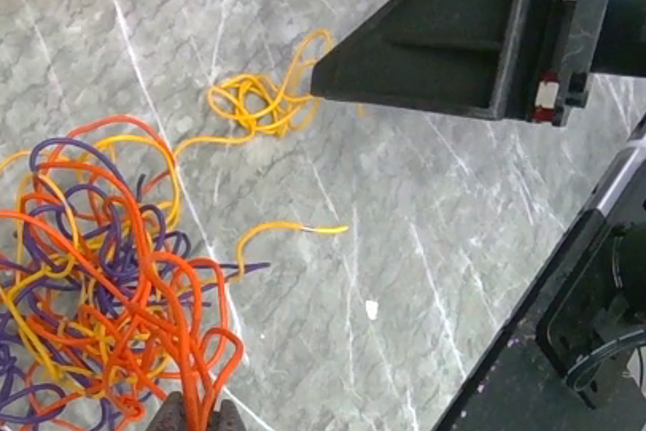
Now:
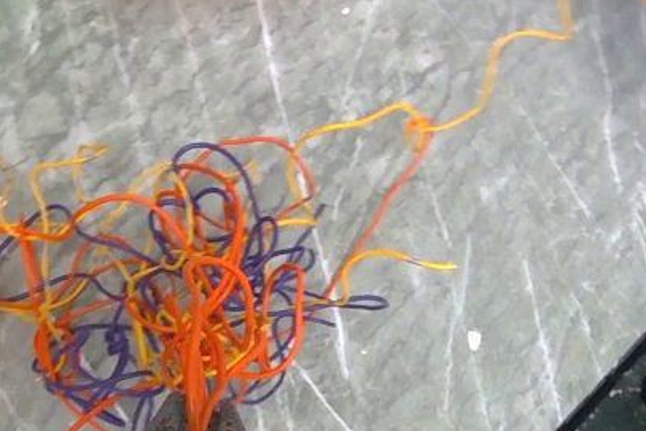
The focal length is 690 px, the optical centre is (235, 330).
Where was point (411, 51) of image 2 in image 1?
[274, 23]
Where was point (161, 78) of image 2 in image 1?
[11, 74]
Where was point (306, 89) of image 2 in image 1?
[170, 72]
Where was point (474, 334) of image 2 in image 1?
[371, 303]
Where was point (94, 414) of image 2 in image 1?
out of view
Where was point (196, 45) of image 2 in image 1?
[46, 35]
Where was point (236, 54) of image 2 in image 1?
[91, 41]
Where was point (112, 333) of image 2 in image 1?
out of view
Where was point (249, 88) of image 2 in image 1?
[109, 76]
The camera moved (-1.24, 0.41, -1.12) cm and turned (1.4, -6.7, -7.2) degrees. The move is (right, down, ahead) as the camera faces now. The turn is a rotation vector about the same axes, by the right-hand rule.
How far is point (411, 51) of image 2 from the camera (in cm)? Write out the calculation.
In image 1: (274, 23)
Lens distortion: small
Without the rotation = (274, 23) rotated by (-1.4, 6.7, 7.2) degrees = (392, 50)
Parallax in x = 392 - 411 = -19 px
Pixels from centre = 392 - 235 = 157 px
Depth = (focal length * move right - pixels from centre * move ahead) / parallax = (690 * (-1.24) - 157 * (-1.12)) / (-19) = (-855.6 - (-175.84)) / (-19) = -679.76 / (-19) = 35.8 cm
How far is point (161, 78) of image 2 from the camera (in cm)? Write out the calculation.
In image 1: (11, 74)
Lens distortion: small
Without the rotation = (11, 74) rotated by (-1.4, 6.7, 7.2) degrees = (130, 80)
Parallax in x = 130 - 161 = -31 px
Pixels from centre = 130 - 235 = -105 px
Depth = (focal length * move right - pixels from centre * move ahead) / parallax = (690 * (-1.24) - (-105) * (-1.12)) / (-31) = (-855.6 - 117.6) / (-31) = -973.2 / (-31) = 31.4 cm
